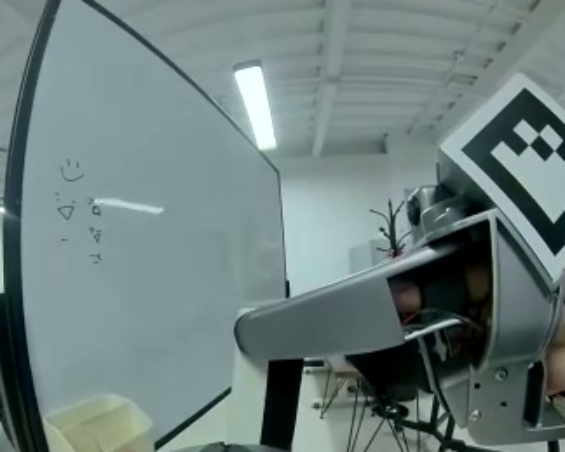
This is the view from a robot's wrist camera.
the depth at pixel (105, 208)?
~37.7 centimetres
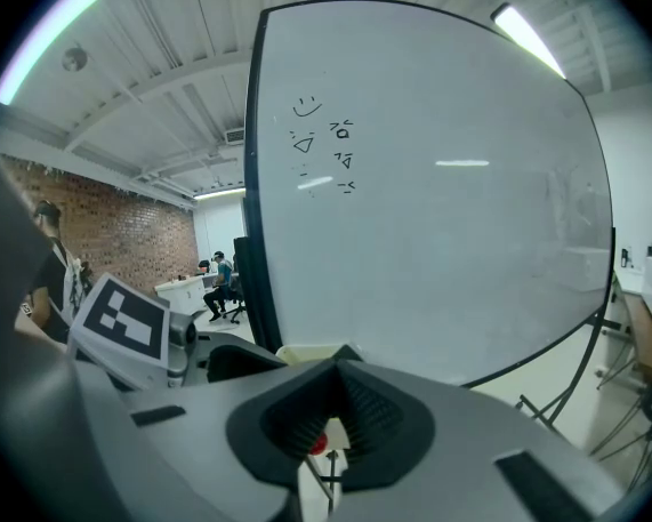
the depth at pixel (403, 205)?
~20.6 centimetres
